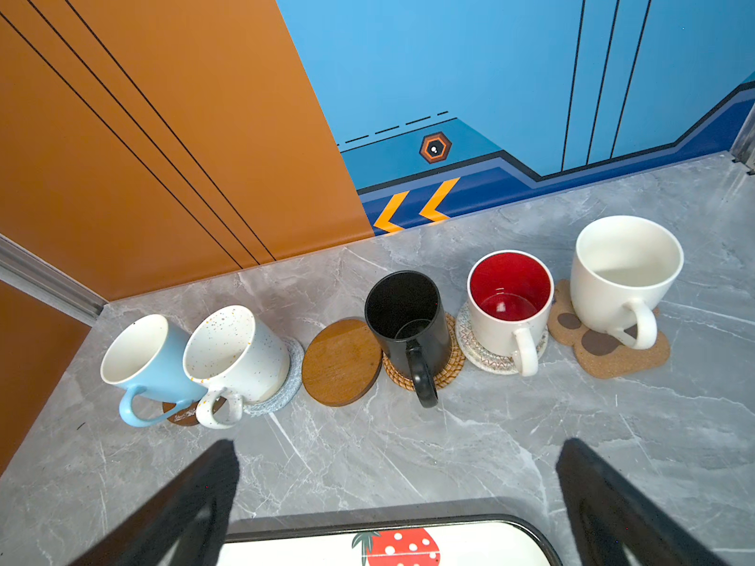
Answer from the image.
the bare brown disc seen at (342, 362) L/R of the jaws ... left
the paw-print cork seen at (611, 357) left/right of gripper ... right
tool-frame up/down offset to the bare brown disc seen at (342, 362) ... down by 7.6 inches
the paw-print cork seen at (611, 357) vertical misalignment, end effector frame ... down by 5.4 inches
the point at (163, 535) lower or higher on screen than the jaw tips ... lower
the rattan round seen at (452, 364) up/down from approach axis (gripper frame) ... down by 6.8 inches
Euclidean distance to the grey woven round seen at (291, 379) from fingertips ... 14.4 inches
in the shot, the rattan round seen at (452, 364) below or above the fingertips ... above
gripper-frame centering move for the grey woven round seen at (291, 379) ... left by 5.6 inches, down by 8.6 inches
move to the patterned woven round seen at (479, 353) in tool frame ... right by 3.7 inches, down by 6.2 inches, forward by 9.1 inches
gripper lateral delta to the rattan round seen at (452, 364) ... right by 2.5 inches
